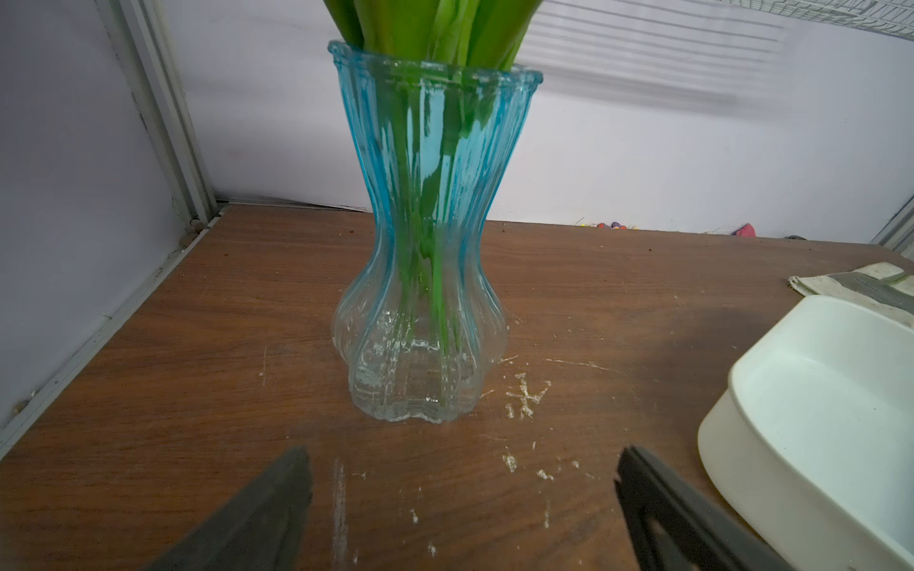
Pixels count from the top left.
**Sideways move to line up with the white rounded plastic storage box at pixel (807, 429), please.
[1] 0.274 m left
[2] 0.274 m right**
[2] 0.274 m right

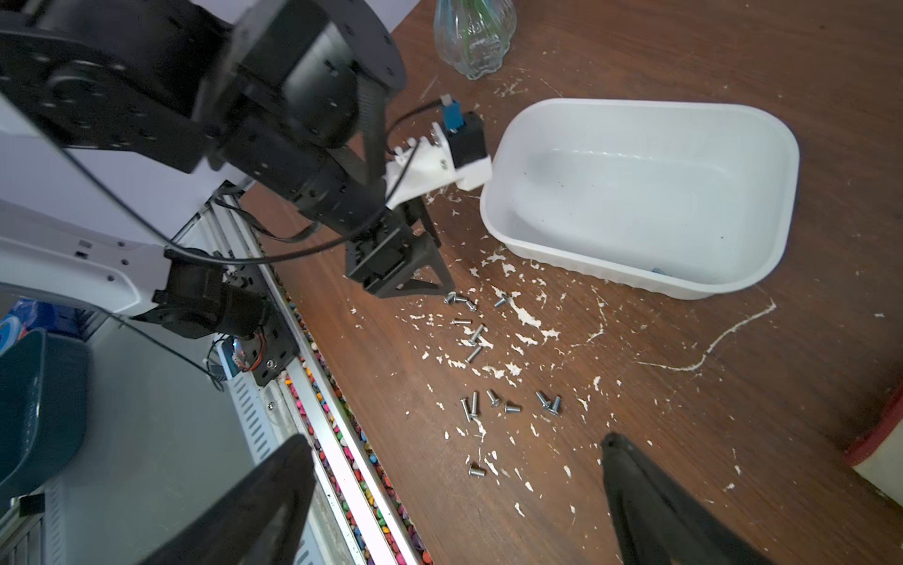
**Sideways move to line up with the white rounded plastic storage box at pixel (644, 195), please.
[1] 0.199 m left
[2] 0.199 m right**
[2] 0.199 m right

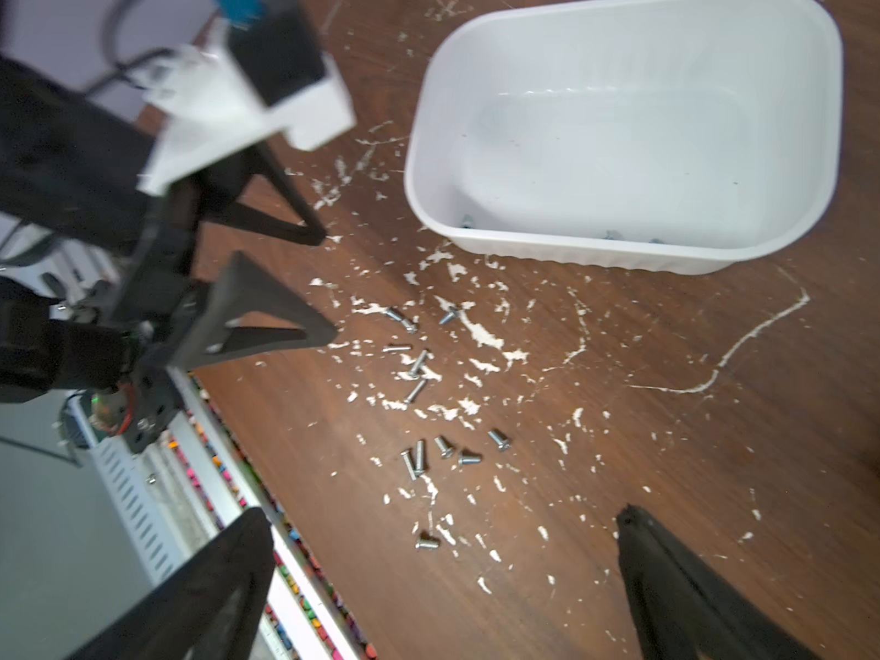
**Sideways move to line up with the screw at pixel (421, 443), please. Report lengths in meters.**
0.017 m left

